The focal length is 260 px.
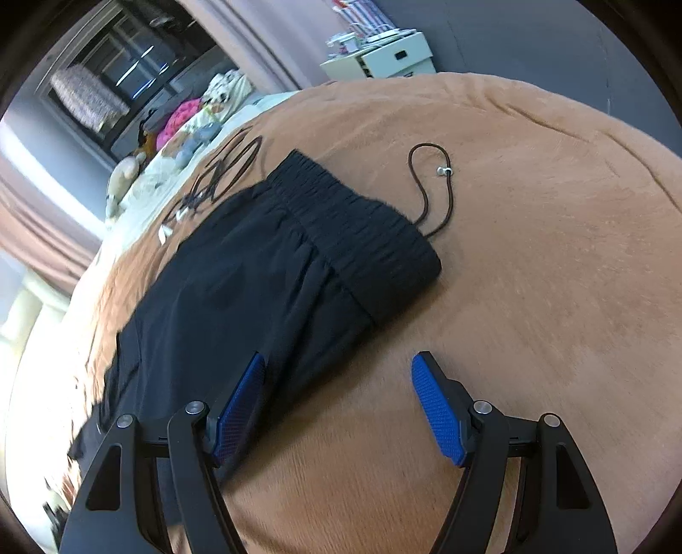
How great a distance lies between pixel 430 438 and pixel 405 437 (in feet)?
0.037

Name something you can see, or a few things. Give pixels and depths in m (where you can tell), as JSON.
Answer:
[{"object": "white nightstand", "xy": [384, 56]}, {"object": "dark drawstring cord", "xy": [426, 202]}, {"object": "pants", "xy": [264, 290], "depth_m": 0.157}, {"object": "blanket", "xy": [533, 298], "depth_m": 0.106}]

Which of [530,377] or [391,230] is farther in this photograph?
[391,230]

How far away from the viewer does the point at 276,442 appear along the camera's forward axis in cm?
12.7

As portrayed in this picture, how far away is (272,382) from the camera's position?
0.411 ft

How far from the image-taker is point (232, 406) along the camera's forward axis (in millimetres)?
75

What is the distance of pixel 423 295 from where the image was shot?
136 mm

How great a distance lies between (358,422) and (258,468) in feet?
0.216

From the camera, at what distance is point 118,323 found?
365mm

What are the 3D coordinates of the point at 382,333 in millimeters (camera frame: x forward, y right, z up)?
(134, 20, -22)

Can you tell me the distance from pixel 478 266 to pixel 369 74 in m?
1.233

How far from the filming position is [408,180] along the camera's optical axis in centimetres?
18.6

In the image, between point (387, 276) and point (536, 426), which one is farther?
point (387, 276)

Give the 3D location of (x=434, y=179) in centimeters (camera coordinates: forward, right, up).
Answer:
(17.5, 6.6, 7.8)

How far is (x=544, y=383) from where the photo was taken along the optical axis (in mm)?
85

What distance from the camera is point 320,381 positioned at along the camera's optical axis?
0.134 m

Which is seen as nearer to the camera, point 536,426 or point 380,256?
point 536,426

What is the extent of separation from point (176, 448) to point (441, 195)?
188mm
